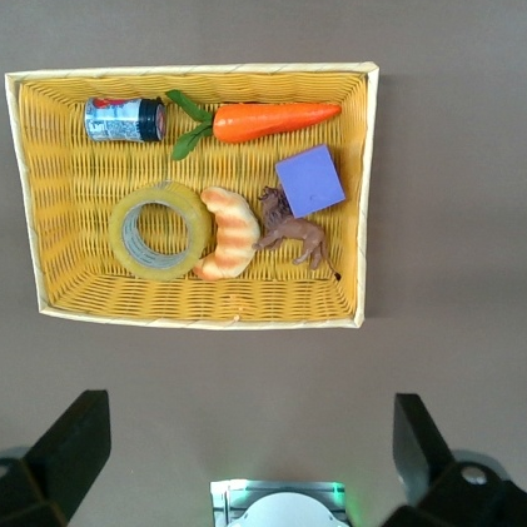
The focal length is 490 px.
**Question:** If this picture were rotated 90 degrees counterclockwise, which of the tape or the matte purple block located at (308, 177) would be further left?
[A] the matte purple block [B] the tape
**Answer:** A

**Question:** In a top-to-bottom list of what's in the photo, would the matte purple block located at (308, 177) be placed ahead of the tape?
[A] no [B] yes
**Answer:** B

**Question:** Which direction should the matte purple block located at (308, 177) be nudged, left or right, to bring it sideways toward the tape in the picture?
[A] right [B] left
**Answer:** B

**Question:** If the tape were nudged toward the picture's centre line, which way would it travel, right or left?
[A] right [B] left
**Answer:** A

